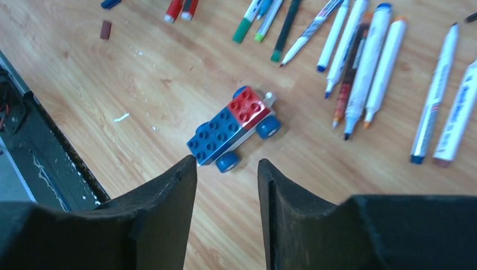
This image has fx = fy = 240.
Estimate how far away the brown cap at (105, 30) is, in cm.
41.7
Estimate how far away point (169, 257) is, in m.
0.09
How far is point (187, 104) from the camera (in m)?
0.33
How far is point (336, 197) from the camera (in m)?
0.25
